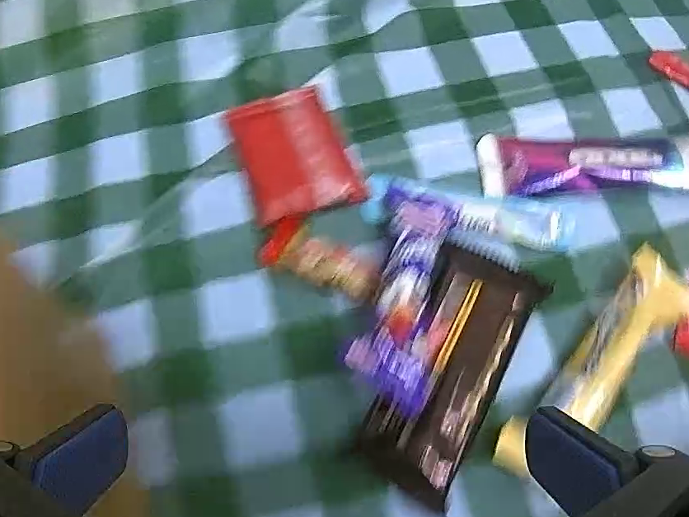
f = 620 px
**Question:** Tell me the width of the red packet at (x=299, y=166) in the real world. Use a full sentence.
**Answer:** A grasp on the red packet at (x=299, y=166) requires a jaw opening of about 2.0 inches.

